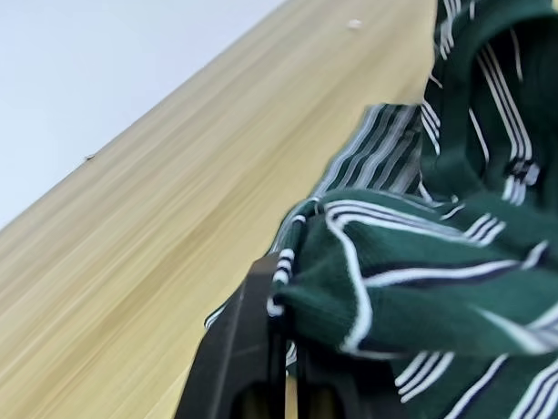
Q1. Tell which is farther away: point column 279, row 168 or point column 244, row 228.
A1. Comparing point column 279, row 168 with point column 244, row 228, the object at greater depth is point column 279, row 168.

Q2. Tell which is farther away: point column 76, row 410 or point column 220, row 330.
A2. Comparing point column 76, row 410 with point column 220, row 330, the object at greater depth is point column 76, row 410.

Q3. Can you tell how far point column 41, row 406 is from the camera (cm)?
A3. From where the picture was taken, point column 41, row 406 is about 23.6 centimetres away.

